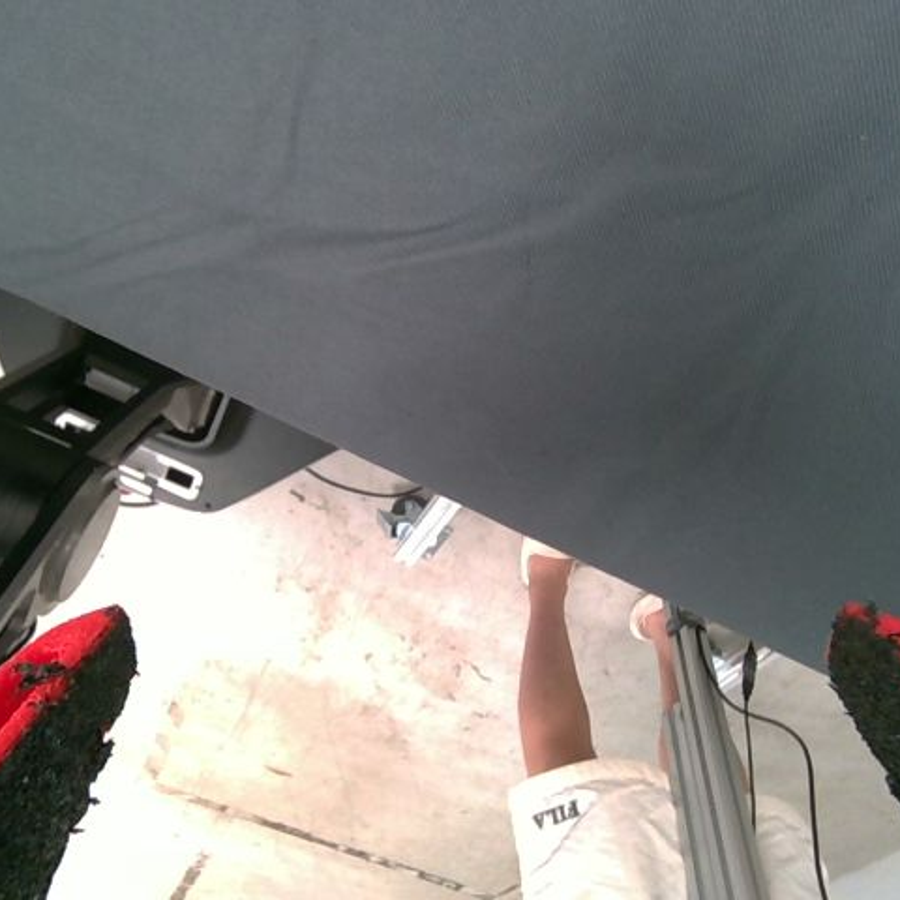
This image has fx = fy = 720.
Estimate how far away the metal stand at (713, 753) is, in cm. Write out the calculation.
Physical size ~ 8.1 cm
Opposite edges: (673, 761), (736, 750)
Apparent size = sqrt((736 - 673)**2 + (761 - 750)**2) = 64 px
Distance from the camera = focal length * physical size / apparent size = 720 * 8.1 / 64 = 91.1 cm
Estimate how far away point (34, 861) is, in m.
0.07
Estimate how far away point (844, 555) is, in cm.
26.3
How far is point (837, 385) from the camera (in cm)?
22.7
